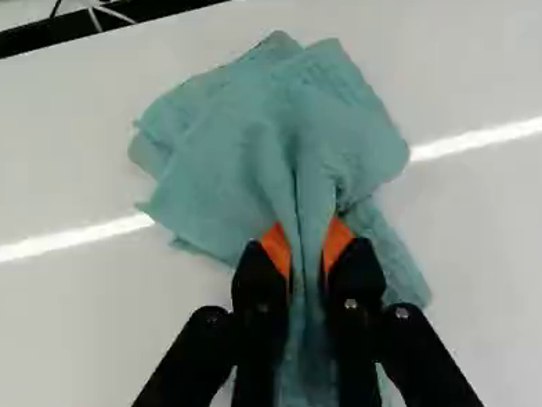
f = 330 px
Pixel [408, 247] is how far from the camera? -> about 199 millimeters
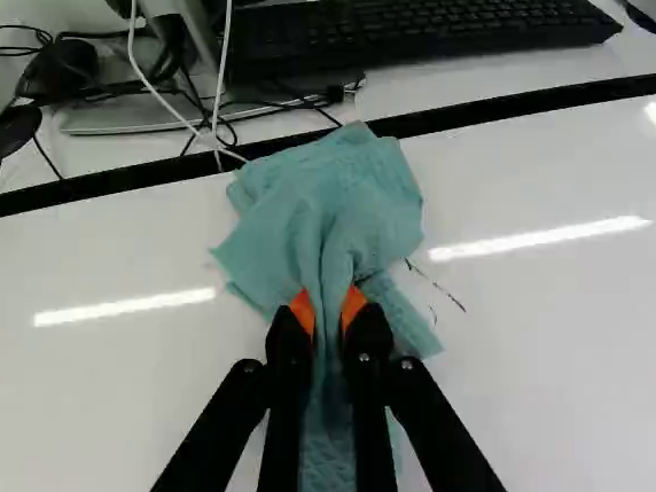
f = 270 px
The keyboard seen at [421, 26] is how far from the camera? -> about 293 millimeters
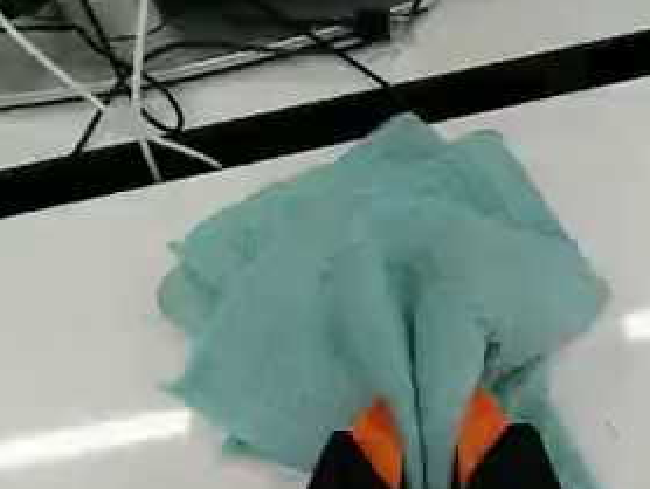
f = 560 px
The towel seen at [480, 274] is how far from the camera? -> about 185 millimeters
